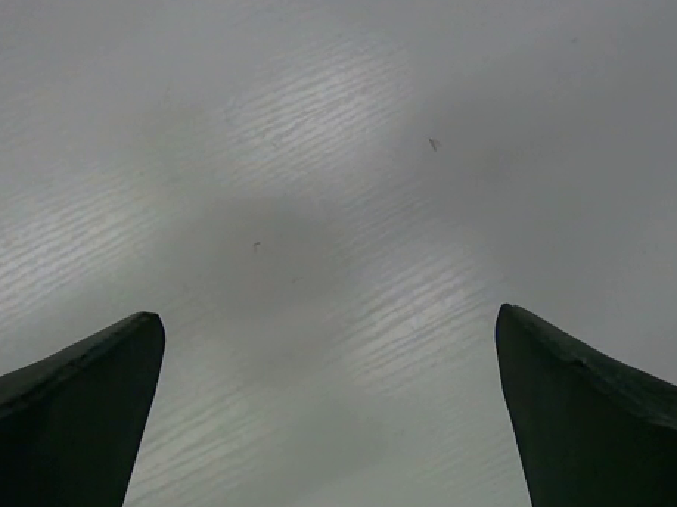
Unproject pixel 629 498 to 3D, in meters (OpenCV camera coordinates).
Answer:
(0.040, 0.034, 0.079)

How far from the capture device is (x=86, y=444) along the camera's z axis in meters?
0.107

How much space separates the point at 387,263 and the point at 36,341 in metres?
0.154

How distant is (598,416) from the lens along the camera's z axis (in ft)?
0.291

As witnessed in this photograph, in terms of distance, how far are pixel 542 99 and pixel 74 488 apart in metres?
0.244

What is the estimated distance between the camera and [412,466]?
0.277 m

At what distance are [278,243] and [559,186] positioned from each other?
0.135m

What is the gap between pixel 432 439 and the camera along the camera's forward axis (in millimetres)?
277

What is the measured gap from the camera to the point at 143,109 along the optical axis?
24.3cm

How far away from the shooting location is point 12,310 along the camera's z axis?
244mm

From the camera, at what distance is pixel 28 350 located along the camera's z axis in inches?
9.73

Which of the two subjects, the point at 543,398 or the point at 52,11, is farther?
the point at 52,11

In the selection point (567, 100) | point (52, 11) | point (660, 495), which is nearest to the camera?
point (660, 495)

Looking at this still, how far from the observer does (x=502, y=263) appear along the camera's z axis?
0.273 metres

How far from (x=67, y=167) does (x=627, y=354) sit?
27.4 centimetres

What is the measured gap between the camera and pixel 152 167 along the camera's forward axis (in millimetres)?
246

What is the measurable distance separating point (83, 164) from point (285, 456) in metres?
0.155

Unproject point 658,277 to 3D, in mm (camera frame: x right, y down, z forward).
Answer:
(159, 12, 285)

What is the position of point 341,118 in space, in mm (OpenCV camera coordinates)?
(1, -59, 255)

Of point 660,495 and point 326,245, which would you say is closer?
point 660,495

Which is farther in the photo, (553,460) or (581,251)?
(581,251)

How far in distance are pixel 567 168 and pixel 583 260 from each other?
4.5 centimetres

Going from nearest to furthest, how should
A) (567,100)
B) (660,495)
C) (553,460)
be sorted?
1. (660,495)
2. (553,460)
3. (567,100)
